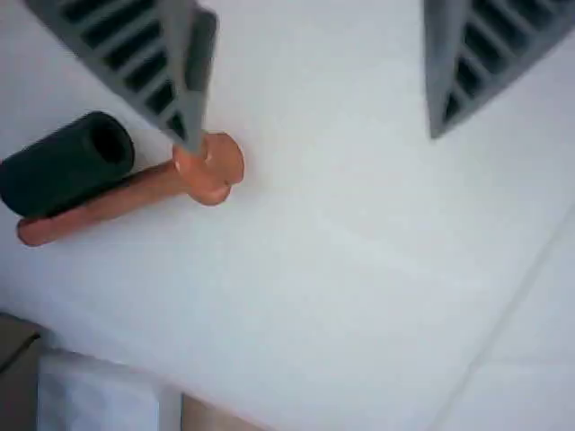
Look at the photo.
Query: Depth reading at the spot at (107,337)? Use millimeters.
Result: 185 millimetres
